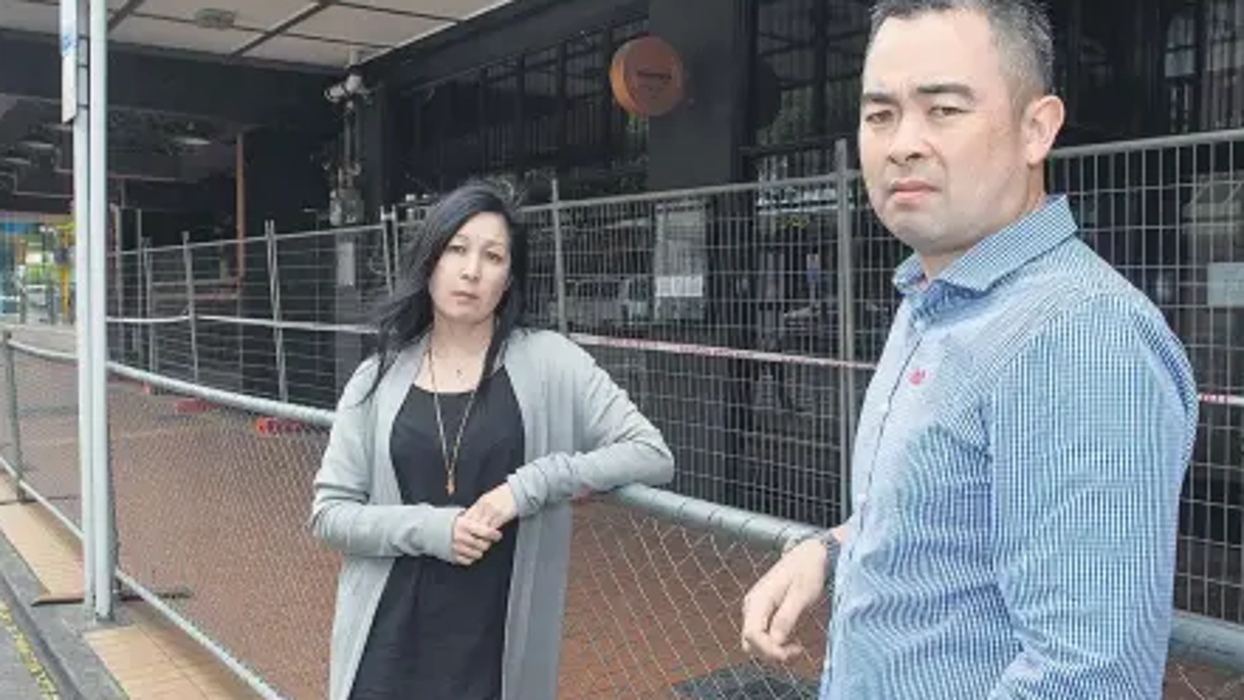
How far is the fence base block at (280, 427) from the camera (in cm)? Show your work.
Edge pixels: (256, 427), (305, 427)
True span ≈ 21.6 cm
Apparent span = 305 − 256 = 49 px
Focal length ≈ 1110 px
Depth = focal length × true span ÷ apparent span = 1110 × 21.6 ÷ 49 = 489.3 cm
